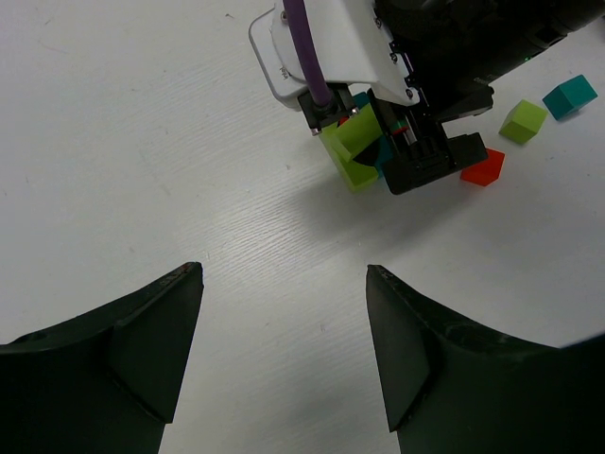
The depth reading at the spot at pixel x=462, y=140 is 24.6 centimeters.
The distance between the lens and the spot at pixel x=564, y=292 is 32.5 centimeters.
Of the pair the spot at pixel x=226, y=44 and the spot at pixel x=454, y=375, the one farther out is the spot at pixel x=226, y=44.
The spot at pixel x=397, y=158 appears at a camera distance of 20.6 centimeters.
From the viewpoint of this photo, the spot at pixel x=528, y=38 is 16.7 centimeters away.
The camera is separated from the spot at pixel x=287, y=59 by 16.2 centimeters.
